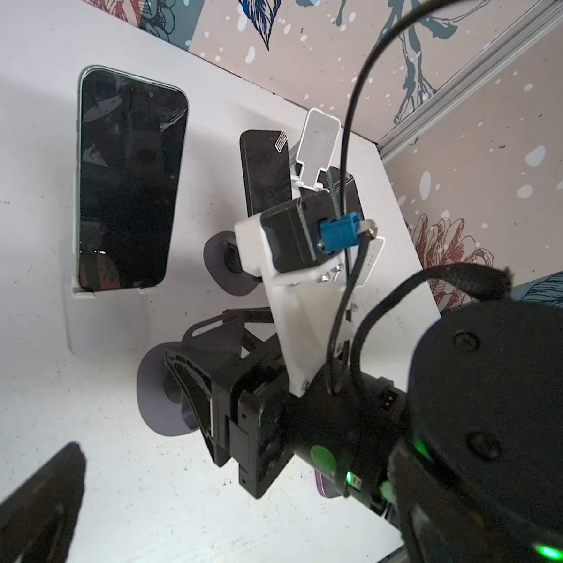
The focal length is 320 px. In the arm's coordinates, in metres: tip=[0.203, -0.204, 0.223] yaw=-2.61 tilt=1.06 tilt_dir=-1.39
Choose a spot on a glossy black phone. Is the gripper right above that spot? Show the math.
Glossy black phone: pixel (132, 124)
Going straight down, the gripper lands at: (91, 459)
Offset right in the image ≈ -0.038 m (measured in the arm's xy plane; from this camera angle, the point appears right of the landing spot)
Offset up in the image ≈ 0.181 m
Image right, in the arm's axes = (cos(yaw), sin(yaw)) = (cos(-2.61), sin(-2.61)) = (-0.862, -0.507)
Image up, in the arm's axes = (-sin(yaw), cos(yaw)) = (0.507, -0.862)
Move = offset right · image right + offset up · image up = -0.038 · (-0.862, -0.507) + 0.181 · (0.507, -0.862) = (0.125, -0.137) m
New position = tip + move = (0.203, -0.204) + (0.125, -0.137) = (0.328, -0.341) m
Length of the move = √(0.125² + (-0.137)²) = 0.185 m
Lined up (within 0.02 m)? 0.185 ≥ 0.02, so no
